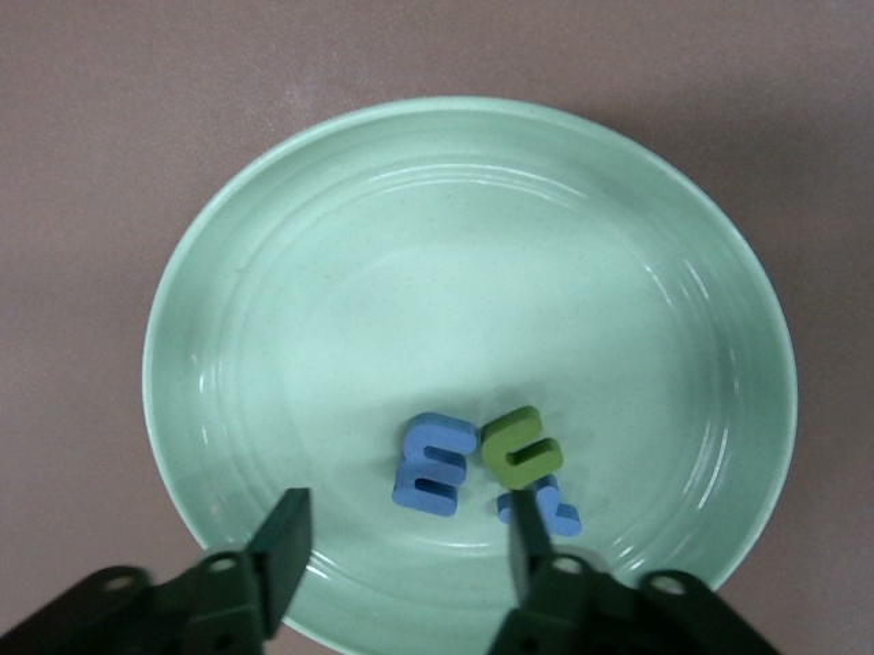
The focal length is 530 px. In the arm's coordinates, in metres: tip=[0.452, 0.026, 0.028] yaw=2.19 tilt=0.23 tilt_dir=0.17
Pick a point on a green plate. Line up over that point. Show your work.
Green plate: at (466, 258)
Spot straight below the gripper: (419, 485)
Error right in the image ≈ 0.017 m
Error up in the image ≈ 0.081 m
Image right, in the arm's axes = (cos(yaw), sin(yaw)) = (cos(2.19), sin(2.19)) = (-0.580, 0.814)
Image up, in the arm's axes = (-sin(yaw), cos(yaw)) = (-0.814, -0.580)
Move = error right × image right + error up × image up = 0.017 × (-0.580, 0.814) + 0.081 × (-0.814, -0.580) = (-0.076, -0.033) m
Goal = tip + move = (0.452, 0.026) + (-0.076, -0.033) = (0.376, -0.007) m
Distance to move = √((-0.076)² + (-0.033)²) = 0.083 m
Lined up before the move (within 0.02 m)? 0.083 ≥ 0.02, so no
